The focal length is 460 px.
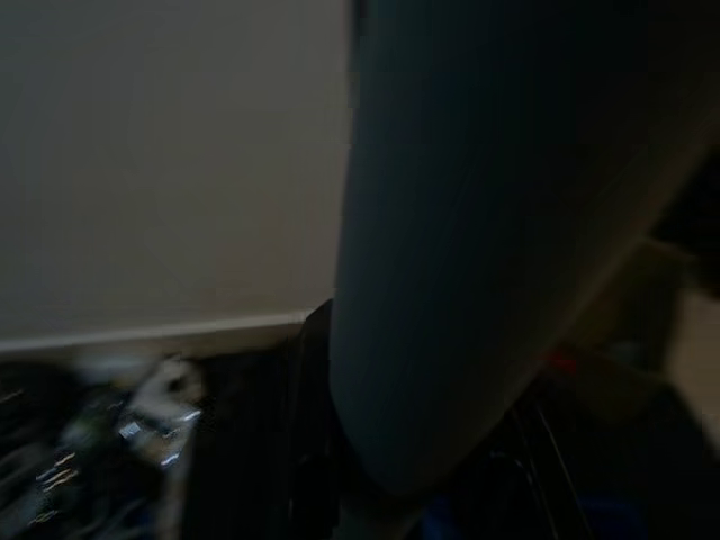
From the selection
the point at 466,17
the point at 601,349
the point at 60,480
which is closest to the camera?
the point at 466,17

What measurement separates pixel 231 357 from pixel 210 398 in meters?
0.087

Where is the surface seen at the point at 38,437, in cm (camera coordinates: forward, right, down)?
(75.5, -53.8, 27.8)

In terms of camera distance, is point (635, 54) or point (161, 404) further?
point (161, 404)

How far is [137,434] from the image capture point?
76.4 cm

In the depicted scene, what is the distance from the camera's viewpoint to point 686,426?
0.801 metres

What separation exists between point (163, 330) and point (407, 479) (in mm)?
838

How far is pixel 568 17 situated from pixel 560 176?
1.2 cm

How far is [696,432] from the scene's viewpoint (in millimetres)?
795

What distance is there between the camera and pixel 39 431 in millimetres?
760

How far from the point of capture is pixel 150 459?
2.451ft

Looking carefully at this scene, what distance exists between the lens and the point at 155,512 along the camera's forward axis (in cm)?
69.8

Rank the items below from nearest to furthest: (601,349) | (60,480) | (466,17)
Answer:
1. (466,17)
2. (60,480)
3. (601,349)

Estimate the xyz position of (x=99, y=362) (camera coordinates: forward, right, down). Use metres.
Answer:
(0.824, -0.476, 0.169)

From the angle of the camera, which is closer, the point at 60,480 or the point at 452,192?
the point at 452,192

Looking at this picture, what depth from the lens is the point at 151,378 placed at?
807 millimetres

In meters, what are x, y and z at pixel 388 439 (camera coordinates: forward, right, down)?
(0.061, 0.003, 0.023)

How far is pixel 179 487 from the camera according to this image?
72.7 cm

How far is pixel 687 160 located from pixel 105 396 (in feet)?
2.982

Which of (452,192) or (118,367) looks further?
(118,367)

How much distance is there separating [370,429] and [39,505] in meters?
0.866

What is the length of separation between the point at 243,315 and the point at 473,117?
81.7 centimetres

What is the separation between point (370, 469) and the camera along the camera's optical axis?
65 mm
